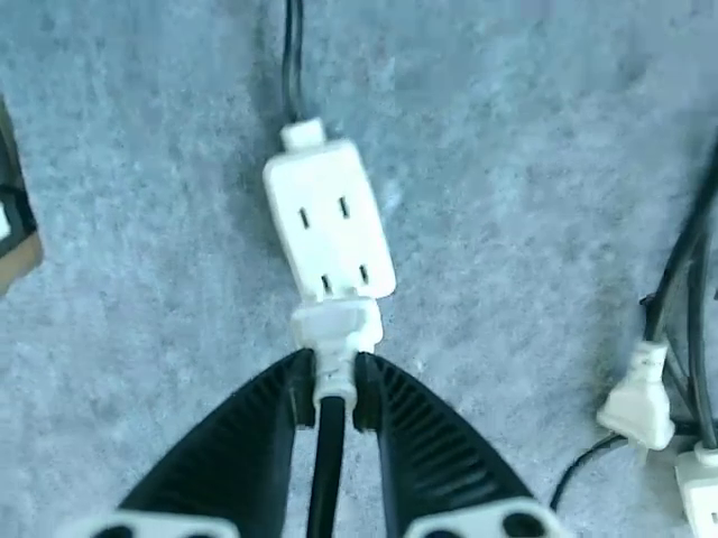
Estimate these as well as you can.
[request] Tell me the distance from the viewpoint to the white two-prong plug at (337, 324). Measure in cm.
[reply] I'd say 13.3 cm.
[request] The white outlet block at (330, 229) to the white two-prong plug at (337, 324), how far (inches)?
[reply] My estimate is 1.2 in.
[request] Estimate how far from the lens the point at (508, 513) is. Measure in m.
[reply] About 0.078 m from the camera.
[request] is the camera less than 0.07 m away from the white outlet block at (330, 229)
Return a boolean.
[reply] false
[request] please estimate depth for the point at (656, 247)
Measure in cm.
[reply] Approximately 17.6 cm.
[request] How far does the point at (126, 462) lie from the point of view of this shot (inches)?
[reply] Close to 7.5 in.
